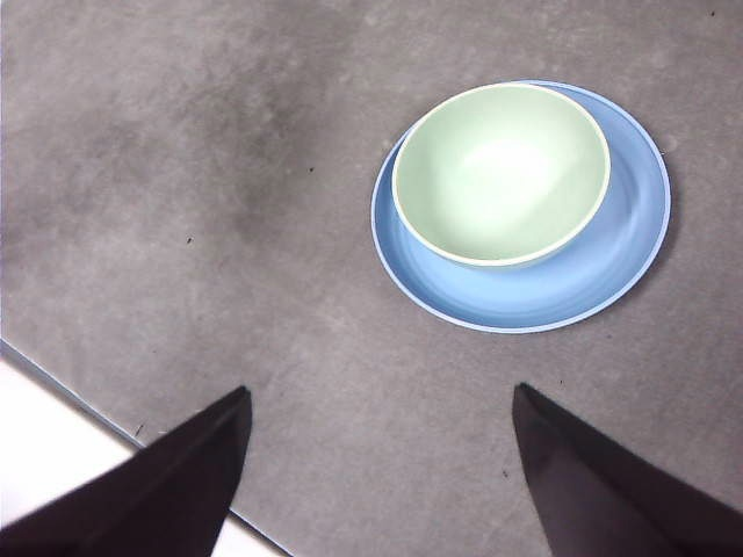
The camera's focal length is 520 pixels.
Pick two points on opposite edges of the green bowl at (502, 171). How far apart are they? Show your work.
Actual size ~ 14.0 cm
Edge pixels: (392, 174), (608, 174)
Apparent size = 608 - 392 = 216 px
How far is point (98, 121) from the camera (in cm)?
54.7
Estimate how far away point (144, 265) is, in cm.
45.6
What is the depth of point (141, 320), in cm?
43.4
